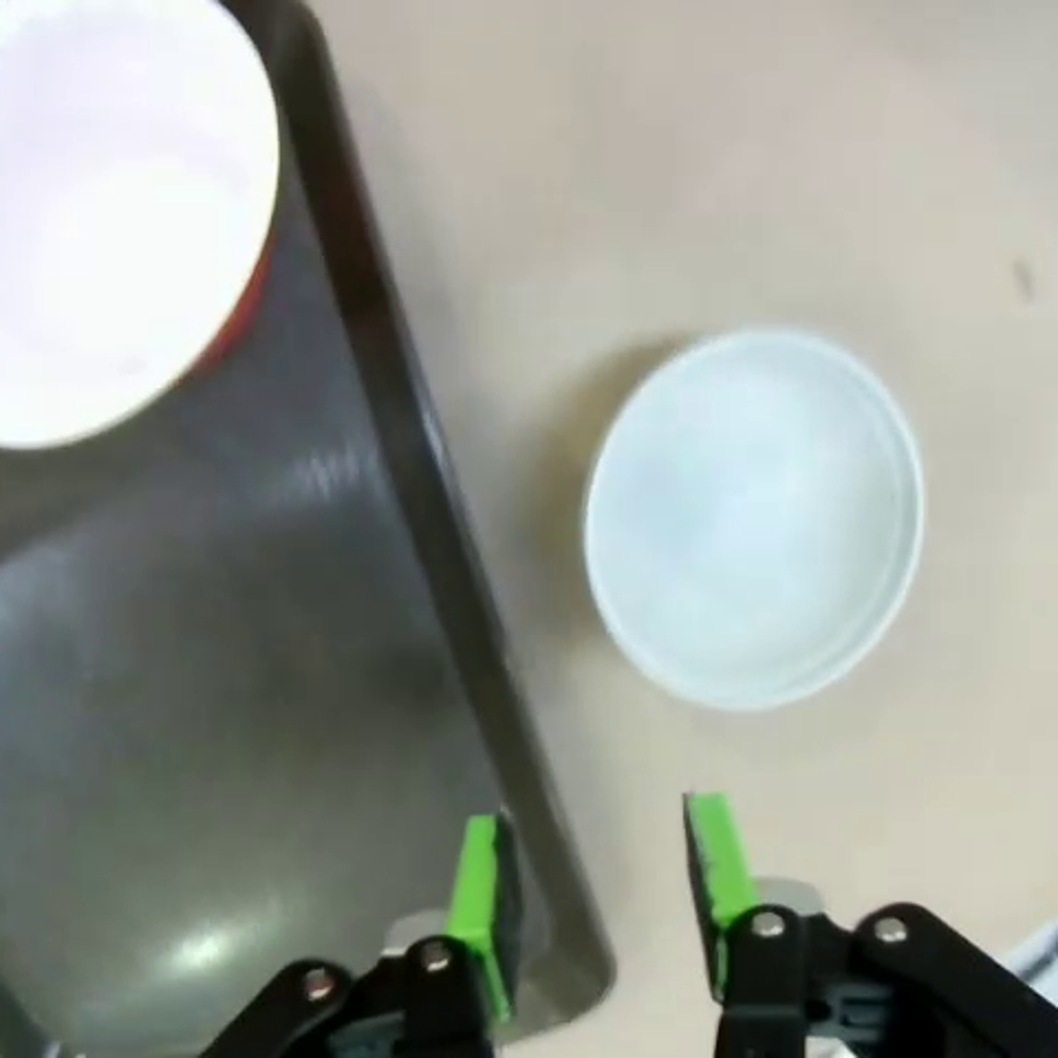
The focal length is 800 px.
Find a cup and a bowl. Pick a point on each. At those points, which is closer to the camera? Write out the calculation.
Cup: pixel (76, 210), depth ≈ 13.4 cm
Bowl: pixel (752, 519), depth ≈ 27.9 cm
Depths: 13.4 < 27.9
Closer to the camera: cup
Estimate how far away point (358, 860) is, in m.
0.273
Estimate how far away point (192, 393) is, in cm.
23.2
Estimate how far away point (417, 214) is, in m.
0.239
